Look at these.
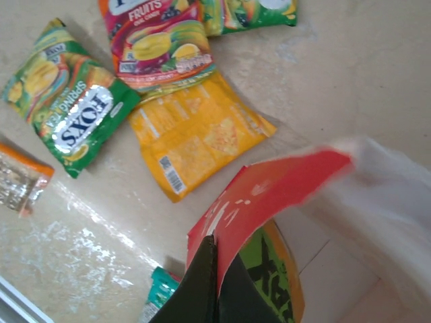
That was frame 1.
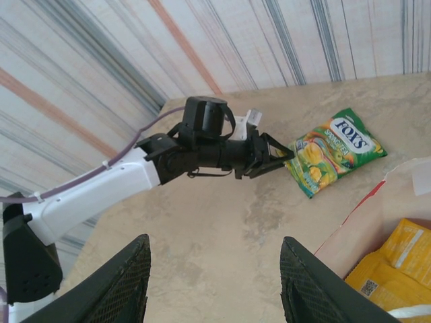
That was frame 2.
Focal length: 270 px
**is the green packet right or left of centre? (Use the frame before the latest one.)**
Left

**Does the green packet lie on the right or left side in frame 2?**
Right

